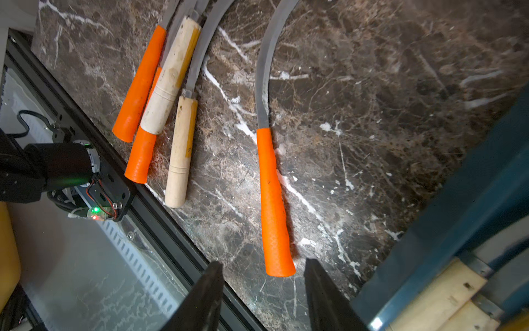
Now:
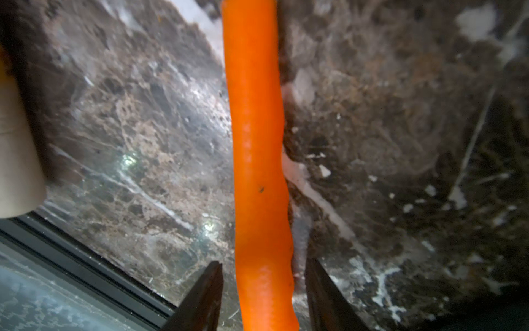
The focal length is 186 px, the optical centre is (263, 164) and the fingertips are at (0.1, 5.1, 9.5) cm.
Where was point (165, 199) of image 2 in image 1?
[232, 200]
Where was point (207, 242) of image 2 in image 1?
[249, 224]
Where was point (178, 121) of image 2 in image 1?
[241, 164]
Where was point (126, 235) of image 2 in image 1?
[210, 226]
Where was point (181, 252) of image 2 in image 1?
[236, 233]
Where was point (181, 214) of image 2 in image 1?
[238, 208]
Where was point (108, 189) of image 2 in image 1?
[209, 198]
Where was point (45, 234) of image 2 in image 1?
[173, 231]
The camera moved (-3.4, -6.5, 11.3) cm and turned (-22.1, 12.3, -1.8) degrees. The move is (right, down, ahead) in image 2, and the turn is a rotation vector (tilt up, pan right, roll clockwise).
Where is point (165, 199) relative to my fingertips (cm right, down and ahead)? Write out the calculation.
In image 1: (232, 200)
Lens distortion: small
Corrected for the turn = (232, 200) rotated by (22.1, -12.3, 1.8) degrees = (188, 125)
Disparity in y = 125 − 199 = -74 px
Pixels from centre = 125 − 164 = -39 px
Depth = (focal length × move down − pixels from centre × move ahead) / disparity = (186 × (-6.5) − (-39) × 11.3) / (-74) = (-1209 − (-440.7)) / (-74) = -768.3 / (-74) = 10.4 cm
Right of the camera ≈ -5.5 cm
Down from the camera ≈ 1.8 cm
From the fingertips = (right, down, depth) − fingertips = (-5.5, 1.8, 10.4) − (0.1, 5.1, 9.5) = (-5.6, -3.3, 0.9) cm
Between the fingers? no
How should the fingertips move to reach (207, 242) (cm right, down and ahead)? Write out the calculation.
In image 1: (249, 224)
Lens distortion: small
Corrected for the turn = (249, 224) rotated by (22.1, -12.3, 1.8) degrees = (208, 150)
Disparity in y = 150 − 242 = -92 px
Pixels from centre = 150 − 164 = -14 px
Depth = (focal length × move down − pixels from centre × move ahead) / disparity = (186 × (-6.5) − (-14) × 11.3) / (-92) = (-1209 − (-158.2)) / (-92) = -1050.8 / (-92) = 11.4 cm
Right of the camera ≈ -3.5 cm
Down from the camera ≈ 4.5 cm
From the fingertips = (right, down, depth) − fingertips = (-3.5, 4.5, 11.4) − (0.1, 5.1, 9.5) = (-3.6, -0.6, 1.9) cm
Between the fingers? no
